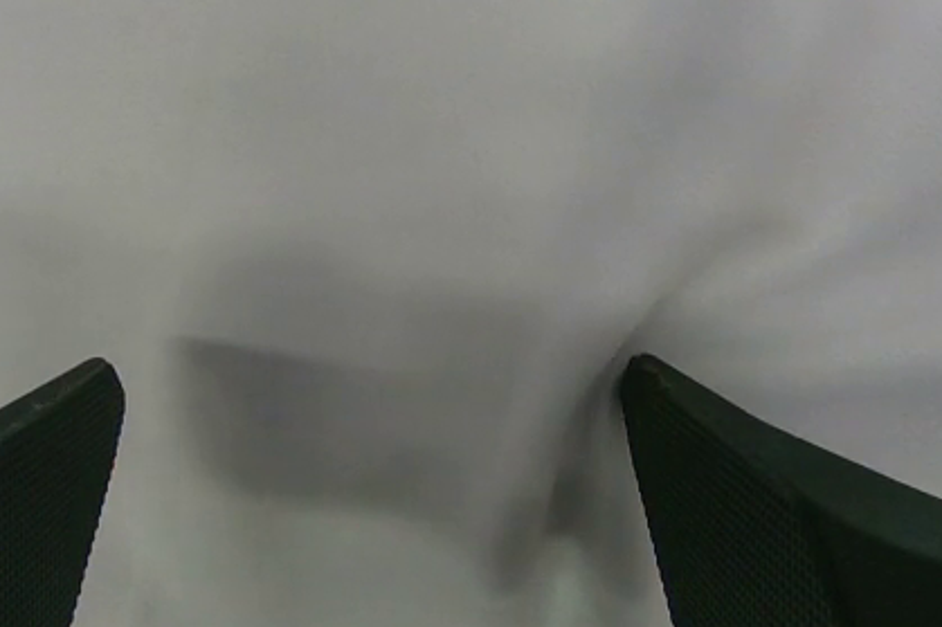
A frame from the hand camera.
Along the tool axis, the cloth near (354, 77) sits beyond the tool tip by 0.040 meters.
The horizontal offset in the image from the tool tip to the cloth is 0.002 meters left.
